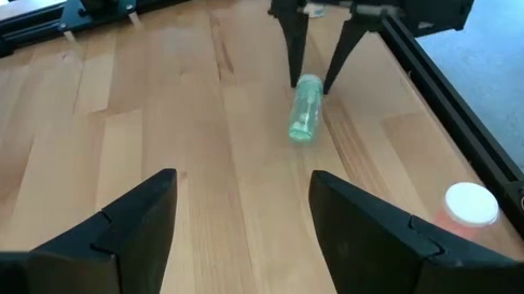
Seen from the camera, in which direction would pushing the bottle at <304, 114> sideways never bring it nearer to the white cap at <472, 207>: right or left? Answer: Left
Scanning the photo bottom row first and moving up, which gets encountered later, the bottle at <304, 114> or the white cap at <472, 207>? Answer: The bottle
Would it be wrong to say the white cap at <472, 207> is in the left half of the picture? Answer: Yes
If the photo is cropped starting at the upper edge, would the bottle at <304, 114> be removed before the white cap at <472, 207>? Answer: Yes
